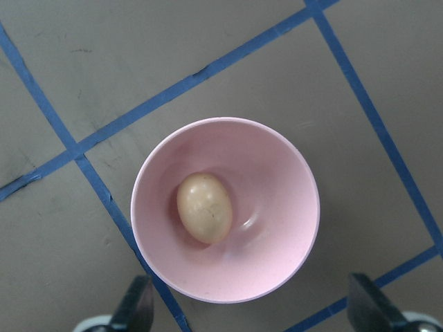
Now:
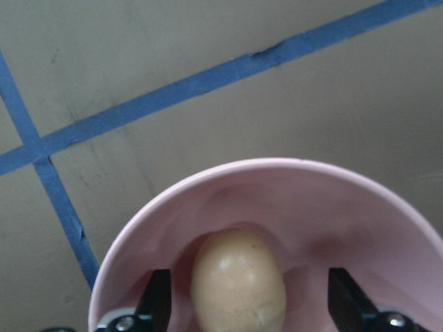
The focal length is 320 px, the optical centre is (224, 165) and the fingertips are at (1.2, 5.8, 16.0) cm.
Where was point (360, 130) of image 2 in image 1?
[260, 106]
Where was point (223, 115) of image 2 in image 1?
[183, 111]
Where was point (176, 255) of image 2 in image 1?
[168, 197]
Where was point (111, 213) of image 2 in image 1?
[126, 181]
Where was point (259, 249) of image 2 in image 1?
[209, 179]
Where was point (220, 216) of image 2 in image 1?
[187, 169]
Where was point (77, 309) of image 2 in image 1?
[114, 247]
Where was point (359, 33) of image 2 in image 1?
[247, 54]
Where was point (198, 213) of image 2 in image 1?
[174, 166]
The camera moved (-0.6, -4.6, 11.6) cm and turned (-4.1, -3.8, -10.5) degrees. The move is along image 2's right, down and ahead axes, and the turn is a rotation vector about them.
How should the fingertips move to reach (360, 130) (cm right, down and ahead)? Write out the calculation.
Match in image 1: (260, 106)
Lens distortion: small
Without the rotation = (260, 106) rotated by (4.1, 3.8, 10.5) degrees = (295, 91)
Disparity in x = 295 − 360 = -65 px
Pixels from centre = 295 − 224 = 71 px
Depth = (focal length × move right − pixels from centre × move ahead) ÷ disparity = (320 × (-0.6) − 71 × 11.6) ÷ (-65) = (-192 − 823.6) ÷ (-65) = -1015.6 ÷ (-65) = 15.6 cm
Right of the camera = (x − centre x) × depth ÷ focal length = (360 − 224) × 15.6 ÷ 320 = 6.6 cm
Down from the camera = (y − centre y) × depth ÷ focal length = (130 − 165) × 15.6 ÷ 320 = -1.7 cm
Offset = (right, down, depth) − fingertips = (6.6, -1.7, 15.6) − (1.2, 5.8, 16.0) = (5.4, -7.5, -0.4) cm
Would the fingertips close on that exact spot? no
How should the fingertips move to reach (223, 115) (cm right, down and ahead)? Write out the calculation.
Match in image 1: (183, 111)
Lens distortion: small
Without the rotation = (183, 111) rotated by (4.1, 3.8, 10.5) degrees = (217, 83)
Disparity in y = 83 − 115 = -32 px
Pixels from centre = 83 − 165 = -82 px
Depth = (focal length × move down − pixels from centre × move ahead) ÷ disparity = (320 × (-4.6) − (-82) × 11.6) ÷ (-32) = (-1472 − (-951.2)) ÷ (-32) = -520.8 ÷ (-32) = 16.3 cm
Right of the camera = (x − centre x) × depth ÷ focal length = (223 − 224) × 16.3 ÷ 320 = -0.1 cm
Down from the camera = (y − centre y) × depth ÷ focal length = (115 − 165) × 16.3 ÷ 320 = -2.5 cm
Offset = (right, down, depth) − fingertips = (-0.1, -2.5, 16.3) − (1.2, 5.8, 16.0) = (-1.3, -8.3, 0.3) cm
Would the fingertips close on that exact spot? no
